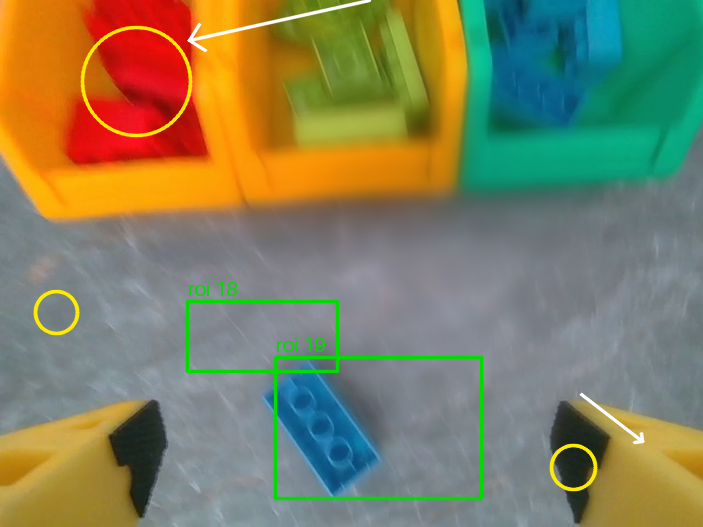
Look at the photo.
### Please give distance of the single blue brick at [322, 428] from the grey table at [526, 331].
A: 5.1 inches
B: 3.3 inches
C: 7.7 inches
A

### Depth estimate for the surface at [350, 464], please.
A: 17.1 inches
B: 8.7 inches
B

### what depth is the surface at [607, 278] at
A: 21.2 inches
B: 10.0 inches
B

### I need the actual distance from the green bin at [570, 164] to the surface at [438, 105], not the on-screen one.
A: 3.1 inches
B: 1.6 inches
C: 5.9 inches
A

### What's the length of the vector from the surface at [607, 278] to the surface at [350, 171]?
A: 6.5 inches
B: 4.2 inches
A

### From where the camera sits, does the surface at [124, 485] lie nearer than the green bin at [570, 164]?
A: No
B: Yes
B

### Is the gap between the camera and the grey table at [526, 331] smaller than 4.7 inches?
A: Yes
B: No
B

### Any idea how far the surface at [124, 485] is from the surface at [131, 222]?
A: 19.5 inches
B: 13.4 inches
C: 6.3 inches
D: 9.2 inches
D

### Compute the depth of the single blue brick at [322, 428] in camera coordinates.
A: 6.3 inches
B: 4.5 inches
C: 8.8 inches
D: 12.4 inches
C

